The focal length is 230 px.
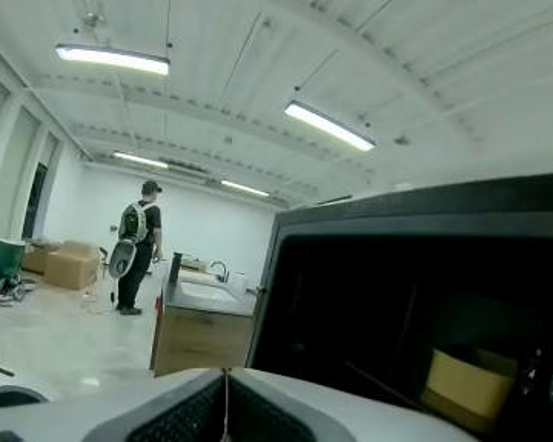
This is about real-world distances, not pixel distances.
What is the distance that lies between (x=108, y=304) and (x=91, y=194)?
9.862 ft

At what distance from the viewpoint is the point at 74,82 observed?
235.2 centimetres

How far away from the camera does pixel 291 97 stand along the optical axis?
279.1 cm

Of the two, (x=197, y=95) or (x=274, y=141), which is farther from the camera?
(x=274, y=141)

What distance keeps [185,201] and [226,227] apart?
3.476 ft

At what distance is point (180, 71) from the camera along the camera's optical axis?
7.982 ft

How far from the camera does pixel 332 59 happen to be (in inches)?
82.77

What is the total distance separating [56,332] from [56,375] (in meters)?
0.706

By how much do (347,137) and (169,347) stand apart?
2.851m

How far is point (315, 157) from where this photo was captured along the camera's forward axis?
3890mm

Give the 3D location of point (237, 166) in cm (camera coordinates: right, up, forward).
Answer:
(-81.7, 118.5, 499.2)

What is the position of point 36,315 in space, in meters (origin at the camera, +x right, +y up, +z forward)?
(-2.326, -0.871, 1.435)

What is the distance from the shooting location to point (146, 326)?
2227 mm

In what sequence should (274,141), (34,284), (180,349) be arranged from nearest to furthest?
(180,349), (34,284), (274,141)

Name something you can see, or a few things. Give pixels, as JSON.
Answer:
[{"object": "yellow box", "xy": [467, 384]}]

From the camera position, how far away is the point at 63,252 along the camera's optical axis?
8.836ft

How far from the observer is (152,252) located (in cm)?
261.2

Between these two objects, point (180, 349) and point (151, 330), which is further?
point (151, 330)
